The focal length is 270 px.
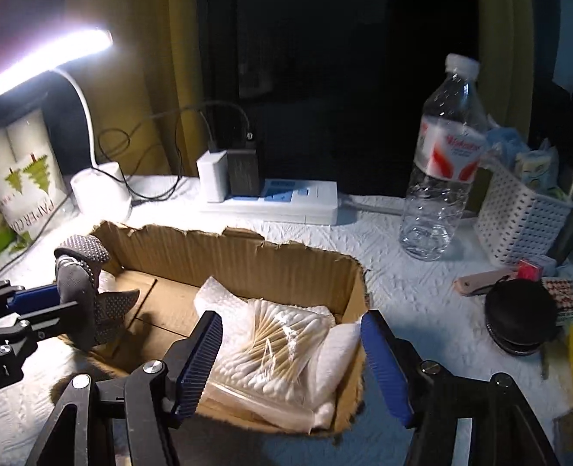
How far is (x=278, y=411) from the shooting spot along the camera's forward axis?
0.449 feet

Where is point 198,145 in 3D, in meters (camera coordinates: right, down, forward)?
(-0.189, -0.190, 0.534)

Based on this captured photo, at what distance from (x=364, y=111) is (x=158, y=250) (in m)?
0.519

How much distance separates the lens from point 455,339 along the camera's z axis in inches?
7.71

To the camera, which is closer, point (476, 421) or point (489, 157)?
point (476, 421)

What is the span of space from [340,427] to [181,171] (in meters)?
0.588

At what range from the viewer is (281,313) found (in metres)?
0.182

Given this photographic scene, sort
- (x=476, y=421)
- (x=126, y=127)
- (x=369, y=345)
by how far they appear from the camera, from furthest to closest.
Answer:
(x=126, y=127) > (x=369, y=345) > (x=476, y=421)

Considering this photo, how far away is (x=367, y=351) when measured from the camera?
0.341ft

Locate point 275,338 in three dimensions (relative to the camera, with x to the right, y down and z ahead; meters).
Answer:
(-0.008, 0.071, 0.171)

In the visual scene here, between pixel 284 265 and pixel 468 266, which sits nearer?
pixel 284 265

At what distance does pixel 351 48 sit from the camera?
1.535 feet

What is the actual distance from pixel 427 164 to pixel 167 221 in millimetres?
326

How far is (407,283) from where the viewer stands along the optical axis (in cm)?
25.4

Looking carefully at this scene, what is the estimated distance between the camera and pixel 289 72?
0.516 m

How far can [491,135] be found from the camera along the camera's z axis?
0.870ft

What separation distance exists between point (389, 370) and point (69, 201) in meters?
0.513

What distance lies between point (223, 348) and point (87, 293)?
0.115 metres

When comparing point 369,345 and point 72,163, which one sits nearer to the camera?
point 369,345

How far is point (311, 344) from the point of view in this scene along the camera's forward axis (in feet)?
0.543

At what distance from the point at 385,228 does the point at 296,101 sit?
1.248 feet

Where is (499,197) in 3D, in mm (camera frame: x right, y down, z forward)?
(268, -48, 256)

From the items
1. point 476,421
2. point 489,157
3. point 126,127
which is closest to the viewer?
point 476,421
